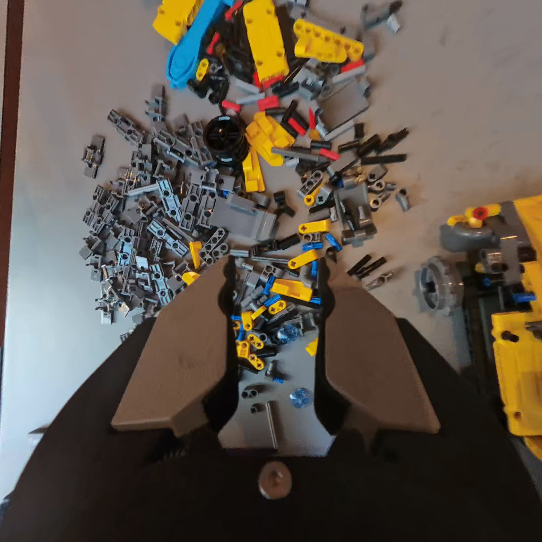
(1) So how far is the surface at column 458, row 145 from the surface at column 403, row 63 (inches)? Digits only.
Solution: 2.8
(2) Depth order question: does the surface at column 481, row 26 come after the surface at column 57, row 407 going away from the camera? Write 1 for yes and 0 for no.
Solution: 0
(3) What's the distance from my viewpoint to the surface at column 503, row 321 (inches)? Digits only.
Solution: 6.2
(4) Is the surface at column 403, row 63 at less than 14 in from the camera? Write 1 for yes and 0 for no.
Solution: 1
(5) The surface at column 458, row 145 is how far from the camera (inches)? Digits only.
Solution: 7.8
(6) If you stretched a string from the surface at column 481, row 26 straight to the surface at column 233, row 11, how long would it be (inches)? Digits only.
Solution: 7.1
(7) Need the farther of the surface at column 369, row 429 and the surface at column 233, row 11 from the camera.
Solution: surface at column 233, row 11
